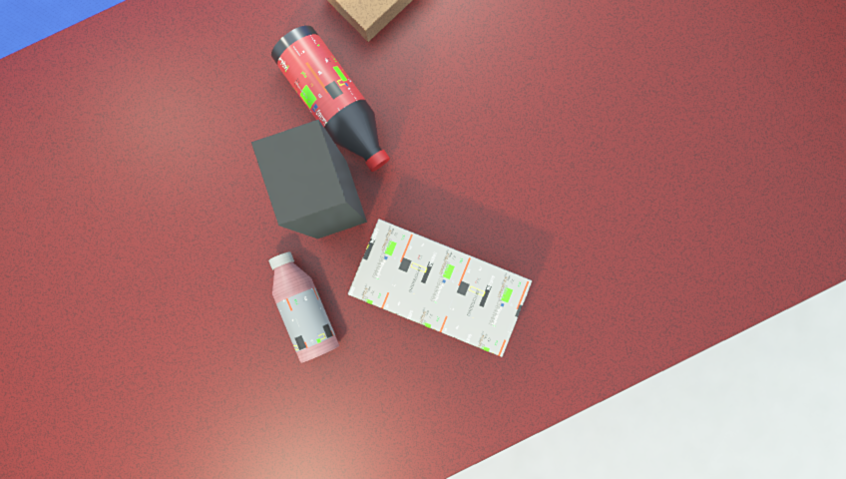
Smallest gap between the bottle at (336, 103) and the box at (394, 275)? 6.8cm
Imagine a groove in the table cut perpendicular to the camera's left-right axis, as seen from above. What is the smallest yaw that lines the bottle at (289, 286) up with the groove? 25 deg
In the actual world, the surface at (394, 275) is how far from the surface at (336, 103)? 23.0cm
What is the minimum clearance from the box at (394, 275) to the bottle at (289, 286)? 4.3cm
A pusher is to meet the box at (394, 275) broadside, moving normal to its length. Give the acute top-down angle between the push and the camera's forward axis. 22 deg
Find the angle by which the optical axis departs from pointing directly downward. 3 deg
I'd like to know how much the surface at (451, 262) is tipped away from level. 0 deg
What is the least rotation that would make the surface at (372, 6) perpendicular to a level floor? 90 deg
